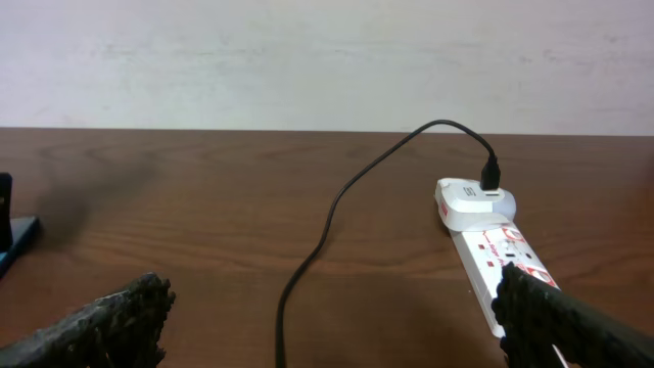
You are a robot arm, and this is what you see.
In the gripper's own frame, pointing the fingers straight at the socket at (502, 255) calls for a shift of 16.2 centimetres right and 11.4 centimetres down.
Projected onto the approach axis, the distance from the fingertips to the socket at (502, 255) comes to 17.6 centimetres.
